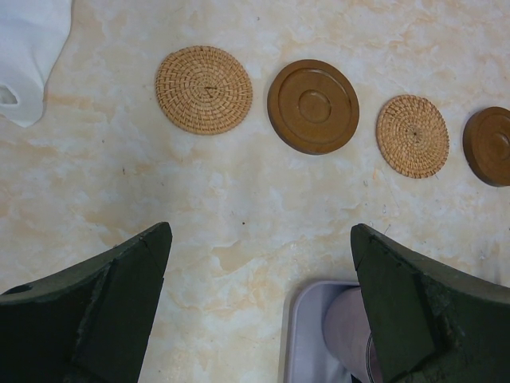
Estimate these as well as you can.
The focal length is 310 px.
Right now, the woven coaster located at [203, 89] is 22.2 cm from the gripper tips.
